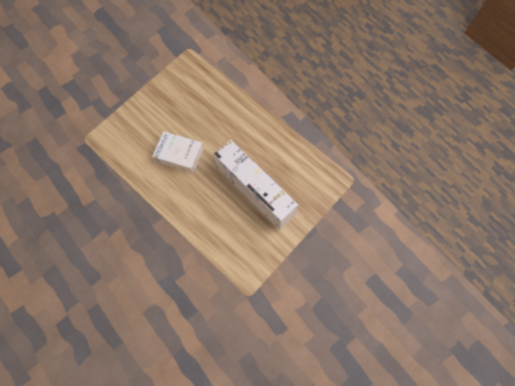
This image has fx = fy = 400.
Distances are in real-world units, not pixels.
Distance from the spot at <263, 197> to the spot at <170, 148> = 178 mm
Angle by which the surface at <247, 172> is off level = 0°
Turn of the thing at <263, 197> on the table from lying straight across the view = 46°
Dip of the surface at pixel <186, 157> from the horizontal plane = 0°
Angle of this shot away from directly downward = 19°
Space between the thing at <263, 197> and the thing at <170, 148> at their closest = 33 mm
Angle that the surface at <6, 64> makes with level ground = 0°
